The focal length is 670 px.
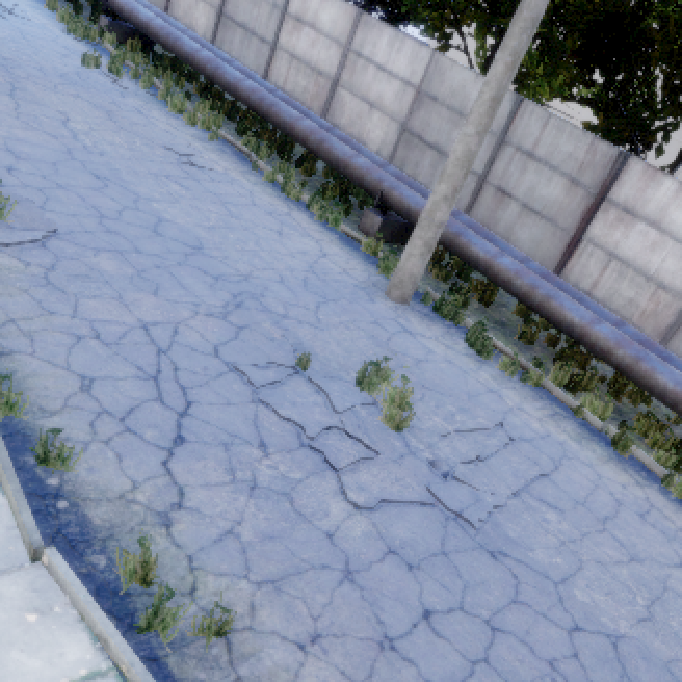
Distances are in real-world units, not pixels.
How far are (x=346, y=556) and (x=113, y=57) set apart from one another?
641 inches

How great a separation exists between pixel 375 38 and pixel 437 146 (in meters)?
3.64

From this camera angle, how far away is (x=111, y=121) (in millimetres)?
14949

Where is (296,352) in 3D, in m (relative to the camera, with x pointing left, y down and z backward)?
(0.58, 0.21, -9.06)

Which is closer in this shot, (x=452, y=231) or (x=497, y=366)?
(x=497, y=366)

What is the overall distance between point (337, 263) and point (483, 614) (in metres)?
8.27

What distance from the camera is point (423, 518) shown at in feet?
22.4

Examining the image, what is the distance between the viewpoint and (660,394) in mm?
10964

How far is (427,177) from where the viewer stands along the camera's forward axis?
58.7ft

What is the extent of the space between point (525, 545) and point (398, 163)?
13.3 metres

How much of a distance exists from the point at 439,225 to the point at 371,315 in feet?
6.55

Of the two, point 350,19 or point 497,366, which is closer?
point 497,366

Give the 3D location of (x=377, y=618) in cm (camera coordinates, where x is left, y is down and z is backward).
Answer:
(-31, 236, -532)

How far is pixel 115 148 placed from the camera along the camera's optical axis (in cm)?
1352

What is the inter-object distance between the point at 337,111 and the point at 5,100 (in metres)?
9.20

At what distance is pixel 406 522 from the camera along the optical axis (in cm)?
665

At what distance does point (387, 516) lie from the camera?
662 centimetres

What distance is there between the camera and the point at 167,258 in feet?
33.1

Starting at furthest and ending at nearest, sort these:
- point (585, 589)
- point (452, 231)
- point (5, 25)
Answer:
point (5, 25)
point (452, 231)
point (585, 589)

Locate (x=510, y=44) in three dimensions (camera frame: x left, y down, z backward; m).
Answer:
(-2.58, -4.31, -10.73)

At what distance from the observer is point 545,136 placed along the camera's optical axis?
15505 mm

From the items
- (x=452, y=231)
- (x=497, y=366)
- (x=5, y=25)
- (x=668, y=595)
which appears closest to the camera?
(x=668, y=595)

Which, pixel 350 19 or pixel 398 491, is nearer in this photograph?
pixel 398 491
